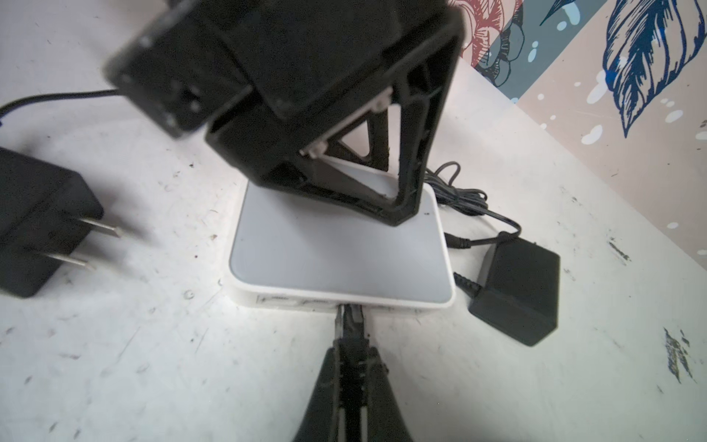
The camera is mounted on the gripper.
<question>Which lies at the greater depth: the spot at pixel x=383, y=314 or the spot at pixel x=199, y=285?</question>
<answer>The spot at pixel x=383, y=314.</answer>
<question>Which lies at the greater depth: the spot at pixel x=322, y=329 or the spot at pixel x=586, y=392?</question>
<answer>The spot at pixel x=586, y=392.</answer>
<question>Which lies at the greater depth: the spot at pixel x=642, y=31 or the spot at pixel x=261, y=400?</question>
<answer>The spot at pixel x=642, y=31.</answer>
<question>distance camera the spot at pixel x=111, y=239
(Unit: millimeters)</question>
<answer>97 mm.</answer>
